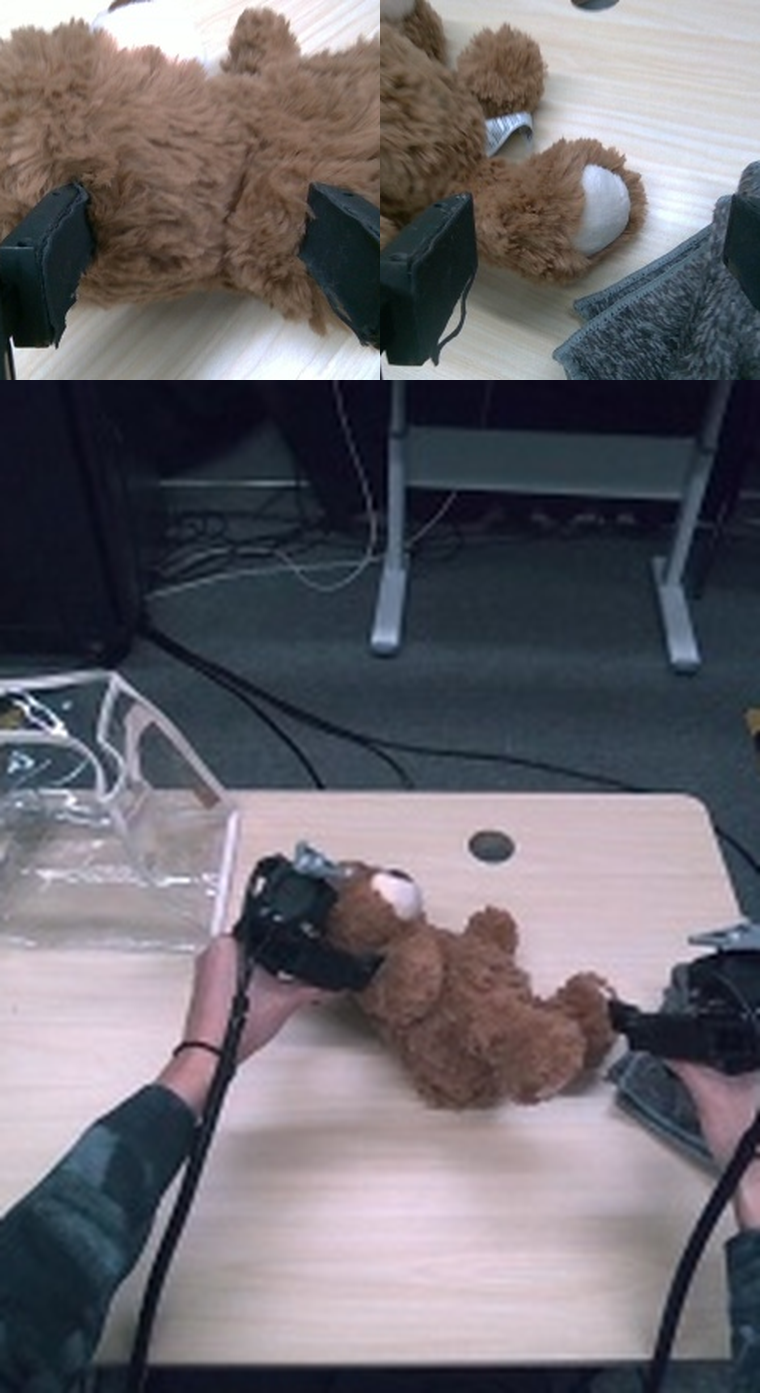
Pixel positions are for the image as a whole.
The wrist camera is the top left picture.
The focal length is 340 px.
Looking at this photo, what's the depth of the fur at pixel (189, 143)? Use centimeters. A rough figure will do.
11 cm
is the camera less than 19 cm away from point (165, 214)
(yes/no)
Yes
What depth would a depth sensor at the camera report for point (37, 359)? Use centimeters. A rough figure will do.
17 cm
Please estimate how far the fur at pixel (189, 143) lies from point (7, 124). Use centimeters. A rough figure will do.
6 cm
